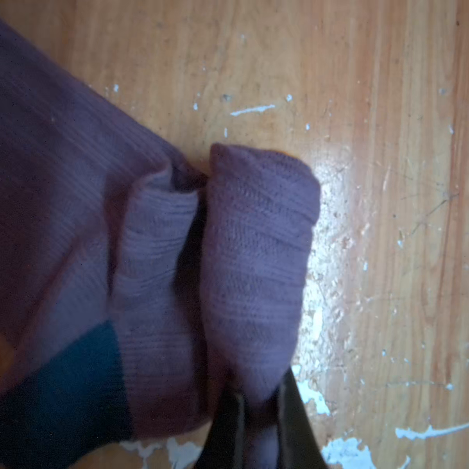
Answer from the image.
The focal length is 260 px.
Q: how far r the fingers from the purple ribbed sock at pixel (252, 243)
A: 1.9 in, roughly.
